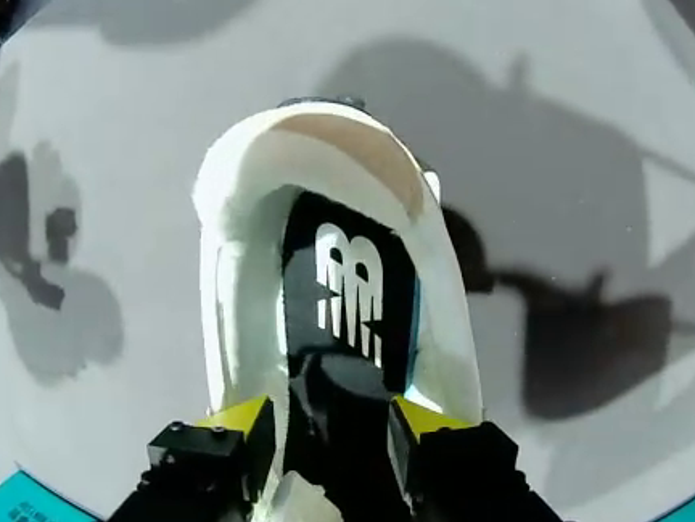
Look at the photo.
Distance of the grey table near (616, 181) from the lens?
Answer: 6.1 inches
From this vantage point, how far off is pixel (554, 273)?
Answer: 6.6 inches
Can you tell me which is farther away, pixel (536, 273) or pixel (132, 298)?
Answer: pixel (132, 298)
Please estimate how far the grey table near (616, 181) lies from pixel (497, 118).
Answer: 3.4 inches
